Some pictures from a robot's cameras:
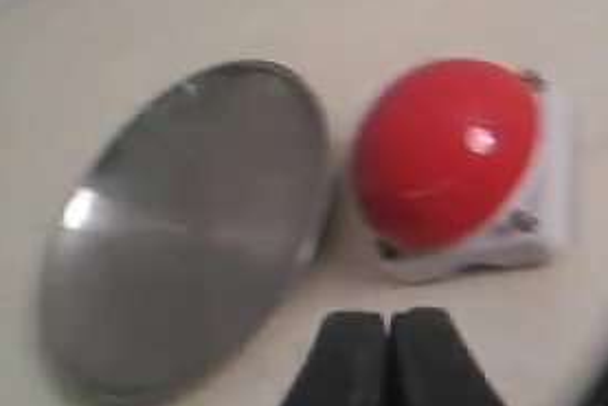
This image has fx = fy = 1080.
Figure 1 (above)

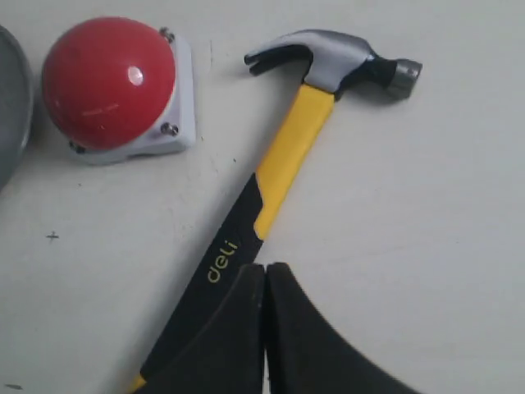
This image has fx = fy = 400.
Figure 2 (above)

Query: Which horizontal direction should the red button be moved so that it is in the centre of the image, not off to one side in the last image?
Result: right
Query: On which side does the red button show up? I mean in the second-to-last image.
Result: right
